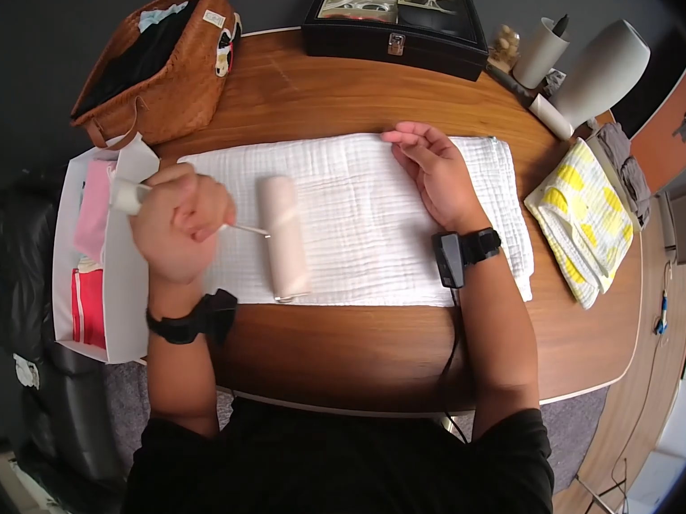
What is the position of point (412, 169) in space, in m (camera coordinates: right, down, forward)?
(0.103, -0.127, 0.380)

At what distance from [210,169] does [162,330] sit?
271 millimetres

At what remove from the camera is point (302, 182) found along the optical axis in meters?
0.388

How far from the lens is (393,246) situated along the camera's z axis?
0.368 meters

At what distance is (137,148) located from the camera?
34.1 centimetres

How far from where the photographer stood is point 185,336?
9.42 inches

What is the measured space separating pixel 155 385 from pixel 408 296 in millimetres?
356

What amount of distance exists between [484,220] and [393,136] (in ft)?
0.549

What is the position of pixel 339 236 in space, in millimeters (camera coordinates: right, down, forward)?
(-4, -27, 373)

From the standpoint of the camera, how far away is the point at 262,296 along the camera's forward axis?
14.68 inches

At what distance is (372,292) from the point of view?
357 mm

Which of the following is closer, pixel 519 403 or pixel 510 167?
pixel 519 403

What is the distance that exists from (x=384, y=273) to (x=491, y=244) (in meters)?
0.146

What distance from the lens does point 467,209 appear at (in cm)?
30.3

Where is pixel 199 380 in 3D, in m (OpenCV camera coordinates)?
(-0.171, 0.152, 0.277)

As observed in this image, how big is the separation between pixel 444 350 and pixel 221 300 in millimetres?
306

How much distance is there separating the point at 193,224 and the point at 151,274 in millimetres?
71

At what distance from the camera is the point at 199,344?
10.89 inches

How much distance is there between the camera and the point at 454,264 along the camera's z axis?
0.308 meters
